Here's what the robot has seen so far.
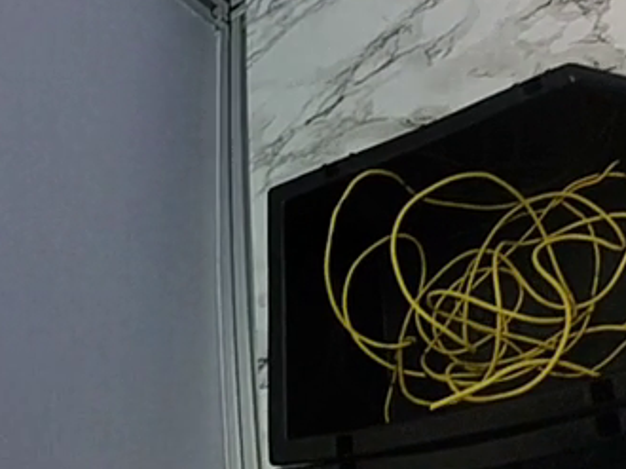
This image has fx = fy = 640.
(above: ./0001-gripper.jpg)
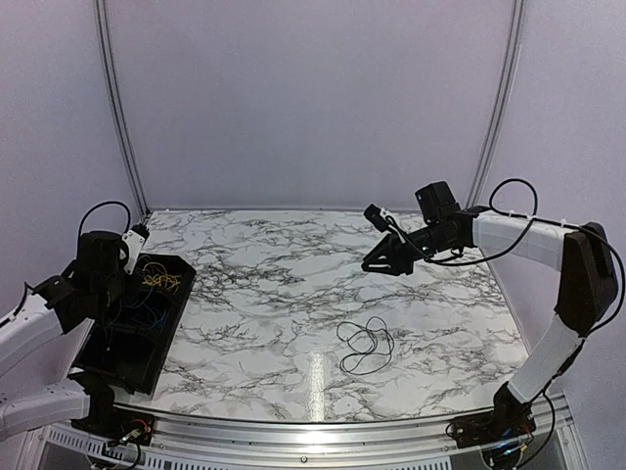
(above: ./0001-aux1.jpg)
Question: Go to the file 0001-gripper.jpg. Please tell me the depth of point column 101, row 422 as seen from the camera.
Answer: Approximately 0.341 m

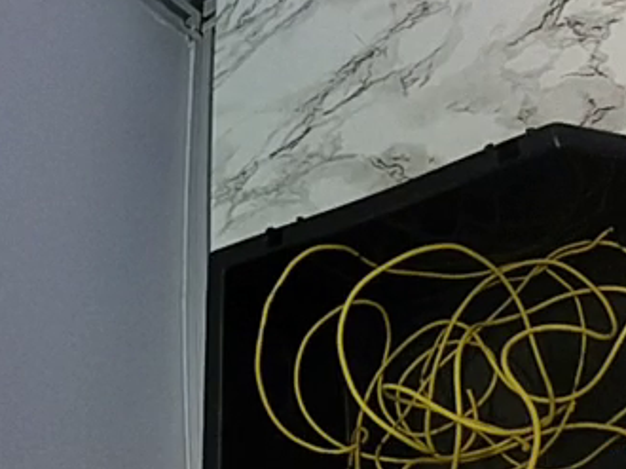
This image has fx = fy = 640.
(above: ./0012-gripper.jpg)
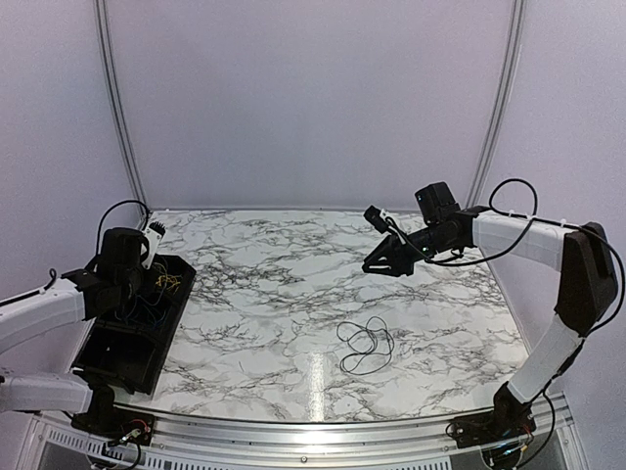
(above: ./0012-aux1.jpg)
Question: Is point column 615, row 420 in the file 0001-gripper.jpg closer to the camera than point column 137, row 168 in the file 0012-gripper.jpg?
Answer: Yes

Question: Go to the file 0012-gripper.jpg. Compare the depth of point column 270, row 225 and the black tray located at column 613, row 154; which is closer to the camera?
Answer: The black tray located at column 613, row 154

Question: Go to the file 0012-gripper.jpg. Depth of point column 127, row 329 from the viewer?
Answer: Approximately 0.392 m

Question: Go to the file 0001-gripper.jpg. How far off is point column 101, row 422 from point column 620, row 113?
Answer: Approximately 0.306 m

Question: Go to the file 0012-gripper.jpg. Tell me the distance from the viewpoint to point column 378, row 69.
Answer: Approximately 0.342 m

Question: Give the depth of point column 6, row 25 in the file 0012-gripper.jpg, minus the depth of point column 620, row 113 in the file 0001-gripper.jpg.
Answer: 0.161 m

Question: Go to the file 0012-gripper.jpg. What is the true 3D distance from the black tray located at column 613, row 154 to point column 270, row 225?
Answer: Approximately 0.208 m

